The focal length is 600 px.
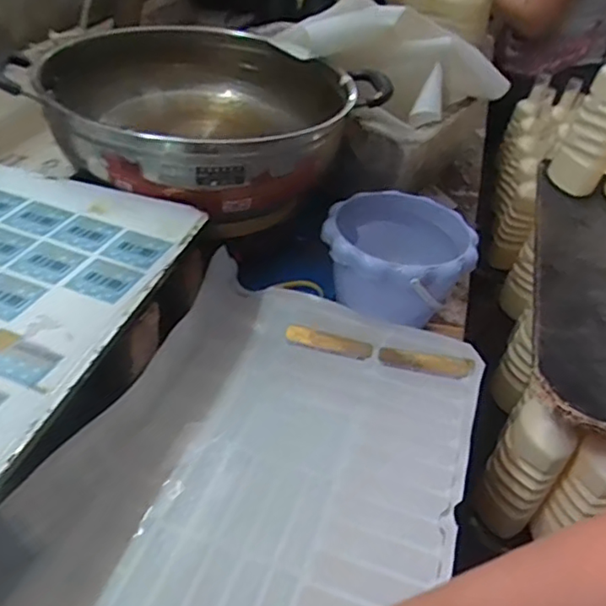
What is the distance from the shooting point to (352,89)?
667 mm

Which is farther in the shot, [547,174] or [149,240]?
[547,174]

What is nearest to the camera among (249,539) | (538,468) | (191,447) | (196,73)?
(249,539)

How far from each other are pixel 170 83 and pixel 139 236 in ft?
1.125

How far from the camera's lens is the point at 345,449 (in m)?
0.534

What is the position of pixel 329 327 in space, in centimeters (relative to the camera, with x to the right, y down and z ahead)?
(2.9, 2.6, 65.0)

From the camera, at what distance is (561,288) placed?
2.378ft

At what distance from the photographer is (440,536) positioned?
478mm

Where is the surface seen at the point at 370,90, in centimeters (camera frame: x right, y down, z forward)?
(7.4, -23.2, 67.6)

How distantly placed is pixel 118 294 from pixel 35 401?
113 mm

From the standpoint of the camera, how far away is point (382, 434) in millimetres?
556

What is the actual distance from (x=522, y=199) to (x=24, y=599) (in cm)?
111.6

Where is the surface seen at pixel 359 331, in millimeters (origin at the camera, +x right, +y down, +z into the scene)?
(60, 30, 644)

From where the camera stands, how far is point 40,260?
1.641 ft

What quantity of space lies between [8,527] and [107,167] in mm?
327

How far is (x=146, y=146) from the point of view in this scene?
0.552m

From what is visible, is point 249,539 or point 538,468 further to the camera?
point 538,468

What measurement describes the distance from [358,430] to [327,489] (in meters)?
0.070

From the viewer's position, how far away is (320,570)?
0.444 metres

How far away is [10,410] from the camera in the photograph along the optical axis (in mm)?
381

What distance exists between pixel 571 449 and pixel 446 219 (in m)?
0.298

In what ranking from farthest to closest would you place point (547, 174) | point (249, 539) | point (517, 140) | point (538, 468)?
point (517, 140)
point (547, 174)
point (538, 468)
point (249, 539)

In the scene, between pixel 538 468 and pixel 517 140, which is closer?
pixel 538 468
